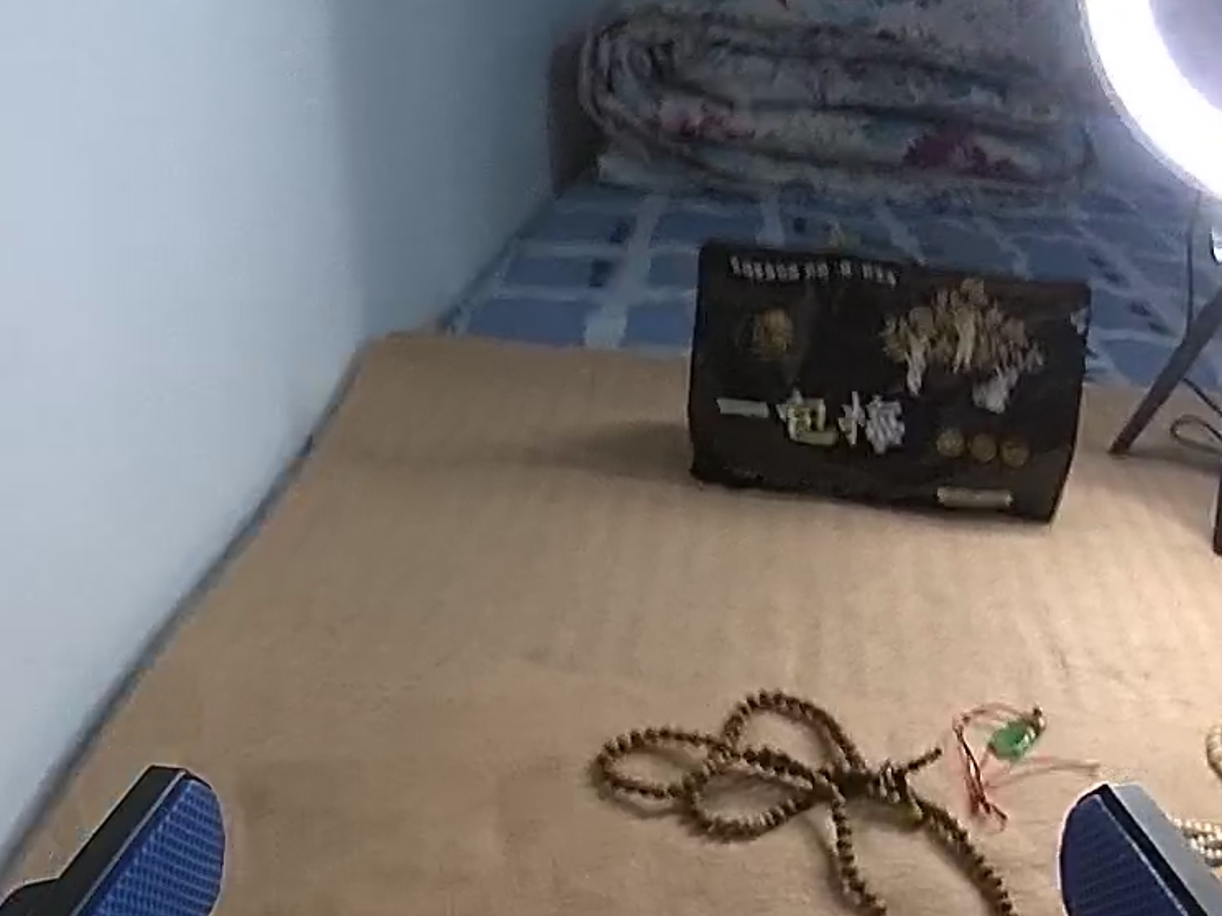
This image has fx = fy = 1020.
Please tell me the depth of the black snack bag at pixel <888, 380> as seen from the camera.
Around 581 millimeters.
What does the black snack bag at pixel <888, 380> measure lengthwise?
Somewhere around 233 millimeters.
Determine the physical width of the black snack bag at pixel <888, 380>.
143 millimeters
